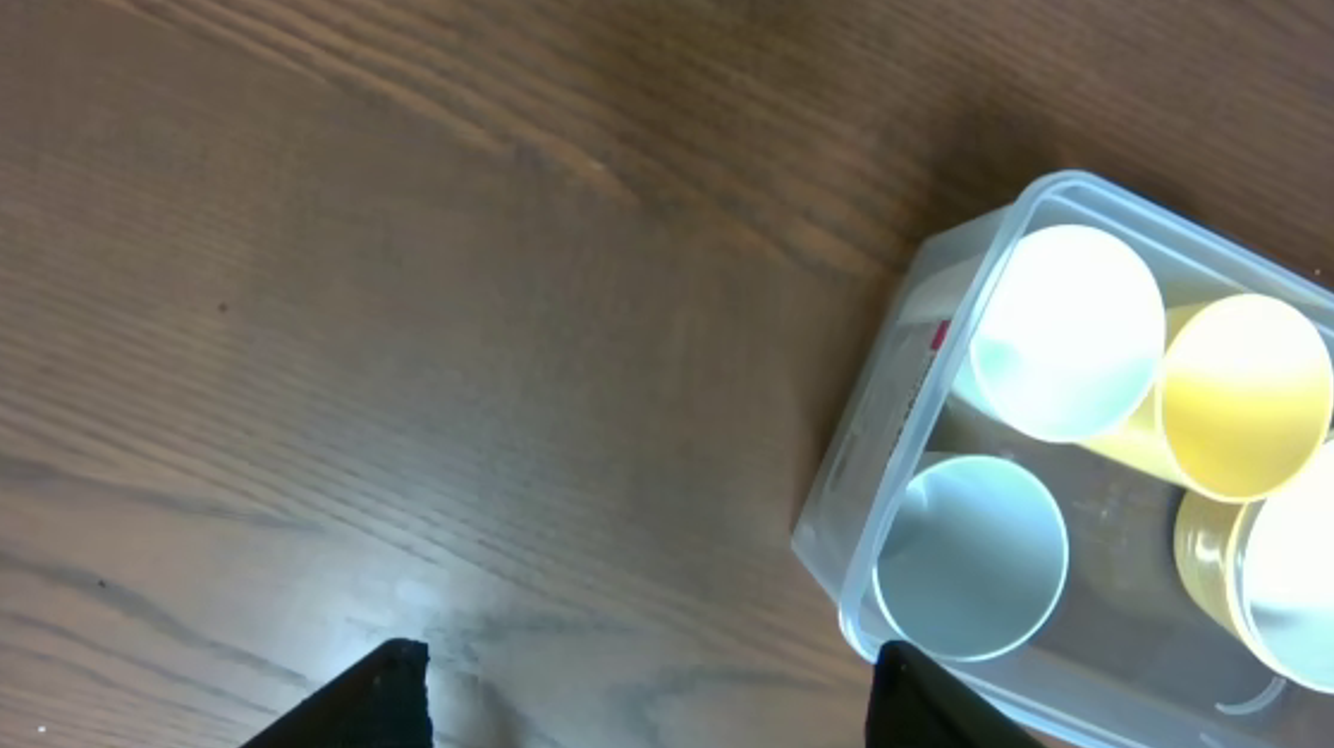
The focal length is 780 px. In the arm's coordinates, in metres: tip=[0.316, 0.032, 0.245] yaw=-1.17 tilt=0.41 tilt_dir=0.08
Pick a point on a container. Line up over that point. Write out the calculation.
Container: at (1134, 679)
Where the gripper would land: (555, 441)
Gap right in the picture ≈ 0.297 m
Gap up in the picture ≈ -0.124 m
Picture right, in the arm's axes = (cos(yaw), sin(yaw)) = (cos(-1.17), sin(-1.17)) = (0.390, -0.921)
Picture up, in the arm's axes = (-sin(yaw), cos(yaw)) = (0.921, 0.390)
Move = gap right · picture right + gap up · picture up = 0.297 · (0.390, -0.921) + (-0.124) · (0.921, 0.390) = (0.002, -0.322) m
Goal = tip + move = (0.316, 0.032) + (0.002, -0.322) = (0.318, -0.290) m
Distance to move = √(0.002² + (-0.322)²) = 0.322 m
Lined up already (within 0.02 m)? 0.322 ≥ 0.02, so no
